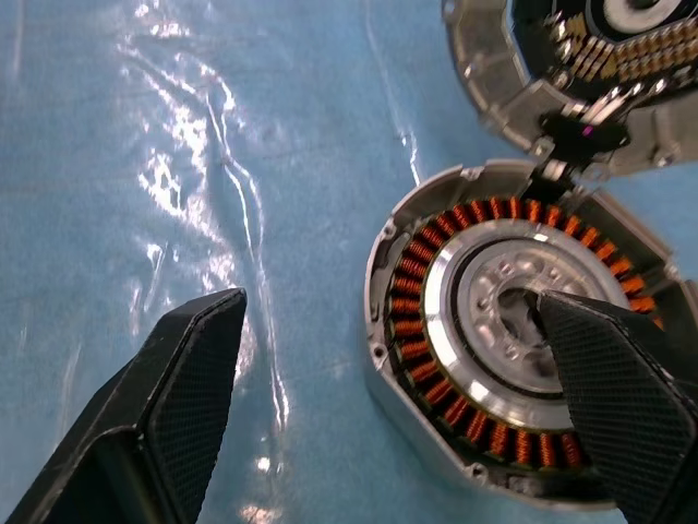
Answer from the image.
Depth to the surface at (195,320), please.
About 0.078 meters.
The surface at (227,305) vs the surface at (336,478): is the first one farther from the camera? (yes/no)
No.
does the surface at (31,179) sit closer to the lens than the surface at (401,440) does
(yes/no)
No.
